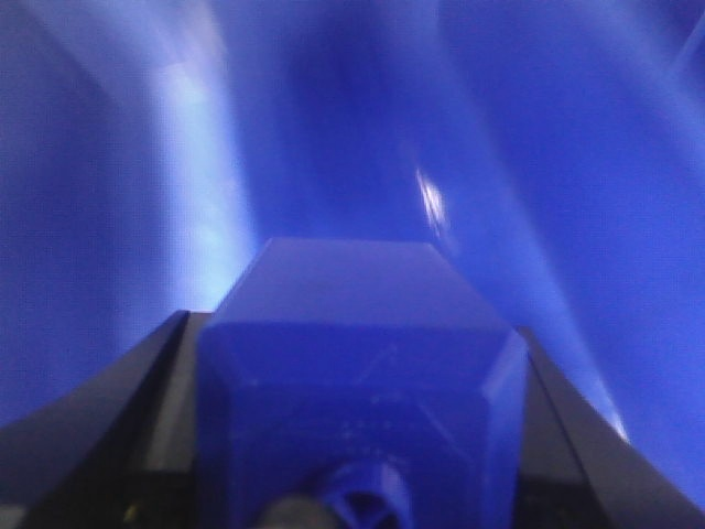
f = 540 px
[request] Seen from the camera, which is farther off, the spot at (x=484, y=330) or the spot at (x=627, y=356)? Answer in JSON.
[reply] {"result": "spot at (x=627, y=356)"}
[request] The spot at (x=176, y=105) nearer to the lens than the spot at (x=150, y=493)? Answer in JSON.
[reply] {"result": false}
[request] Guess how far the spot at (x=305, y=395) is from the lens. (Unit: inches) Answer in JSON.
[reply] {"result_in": 2.6}
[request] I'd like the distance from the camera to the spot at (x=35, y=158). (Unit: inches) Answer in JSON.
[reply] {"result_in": 13.8}
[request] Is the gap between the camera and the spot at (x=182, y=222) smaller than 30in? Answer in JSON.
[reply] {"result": true}
